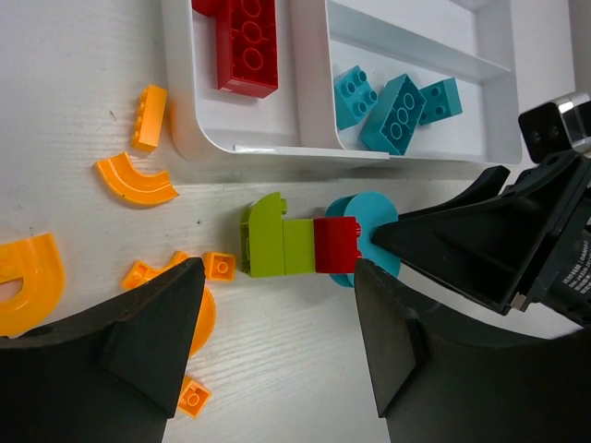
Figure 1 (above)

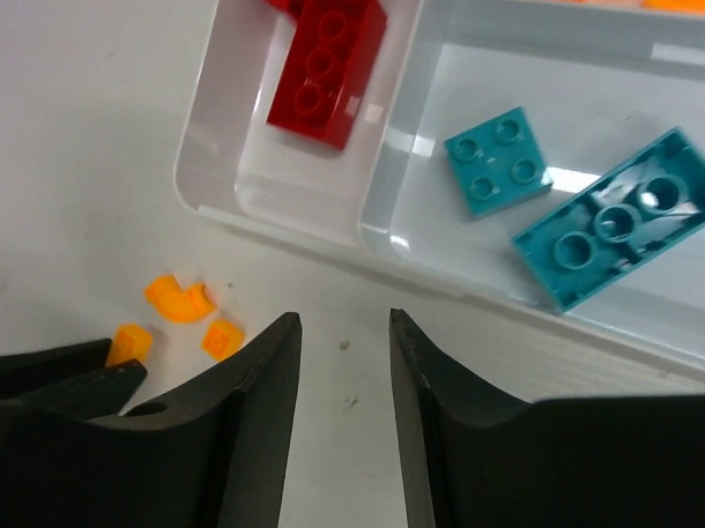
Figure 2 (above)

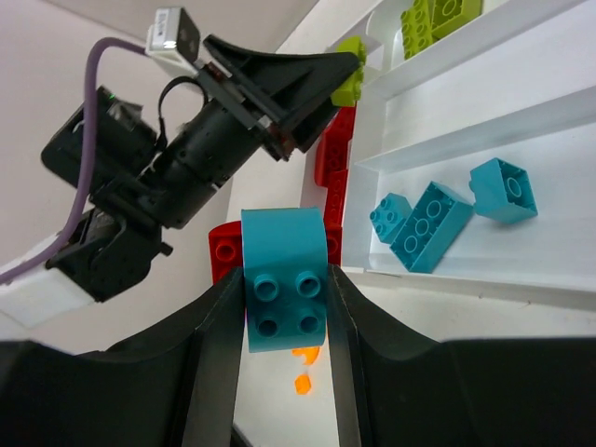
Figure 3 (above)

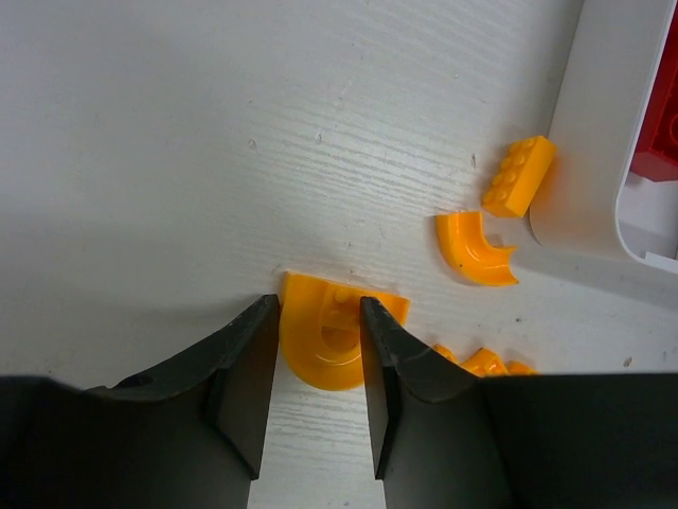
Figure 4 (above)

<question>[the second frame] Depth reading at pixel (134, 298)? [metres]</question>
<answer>0.263</answer>
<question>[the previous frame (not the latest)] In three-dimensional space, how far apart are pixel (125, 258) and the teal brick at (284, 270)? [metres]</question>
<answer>0.219</answer>
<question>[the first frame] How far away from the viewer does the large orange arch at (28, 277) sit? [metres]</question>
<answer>0.159</answer>
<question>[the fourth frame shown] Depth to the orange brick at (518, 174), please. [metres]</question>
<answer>0.160</answer>
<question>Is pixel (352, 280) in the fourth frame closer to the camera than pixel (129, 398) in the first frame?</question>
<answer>no</answer>
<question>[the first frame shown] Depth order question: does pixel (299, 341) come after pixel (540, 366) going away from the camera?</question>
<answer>yes</answer>
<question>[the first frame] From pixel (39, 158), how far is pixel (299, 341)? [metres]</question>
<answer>0.185</answer>
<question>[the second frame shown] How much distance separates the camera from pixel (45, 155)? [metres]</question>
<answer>0.292</answer>
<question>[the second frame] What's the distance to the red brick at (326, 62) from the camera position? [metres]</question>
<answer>0.196</answer>
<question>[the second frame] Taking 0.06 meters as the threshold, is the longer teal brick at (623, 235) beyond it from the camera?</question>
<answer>yes</answer>
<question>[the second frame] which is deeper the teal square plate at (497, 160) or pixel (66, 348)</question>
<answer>pixel (66, 348)</answer>
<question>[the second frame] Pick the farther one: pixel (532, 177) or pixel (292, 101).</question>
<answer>pixel (292, 101)</answer>
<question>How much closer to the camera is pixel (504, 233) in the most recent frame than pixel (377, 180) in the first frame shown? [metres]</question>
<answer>0.124</answer>
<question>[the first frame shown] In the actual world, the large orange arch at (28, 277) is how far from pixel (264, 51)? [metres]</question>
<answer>0.173</answer>
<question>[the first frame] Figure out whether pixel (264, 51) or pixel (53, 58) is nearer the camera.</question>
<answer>pixel (53, 58)</answer>
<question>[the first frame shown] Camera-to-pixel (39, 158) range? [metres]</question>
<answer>0.169</answer>
